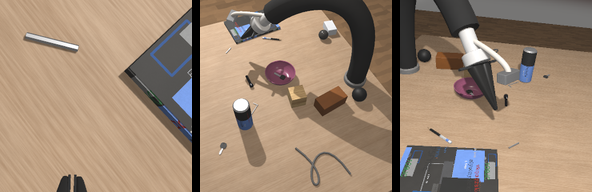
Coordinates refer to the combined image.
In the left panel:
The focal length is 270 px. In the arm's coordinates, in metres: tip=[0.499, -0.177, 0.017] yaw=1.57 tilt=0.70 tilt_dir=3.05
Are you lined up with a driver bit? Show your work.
Driver bit: pixel (51, 42)
Spot straight below the gripper: (62, 149)
Gap right in the image ≈ -0.009 m
Gap up in the image ≈ 0.067 m
Image right, in the arm's axes = (cos(yaw), sin(yaw)) = (cos(1.57), sin(1.57)) = (0.001, 1.000)
Image up, in the arm's axes = (-sin(yaw), cos(yaw)) = (-1.000, 0.001)
Move = gap right × image right + gap up × image up = -0.009 × (0.001, 1.000) + 0.067 × (-1.000, 0.001) = (-0.067, -0.009) m
Target = tip + move = (0.499, -0.177) + (-0.067, -0.009) = (0.432, -0.186) m
Distance to move = √((-0.067)² + (-0.009)²) = 0.068 m
Lined up (within 0.02 m)? 0.068 ≥ 0.02, so no
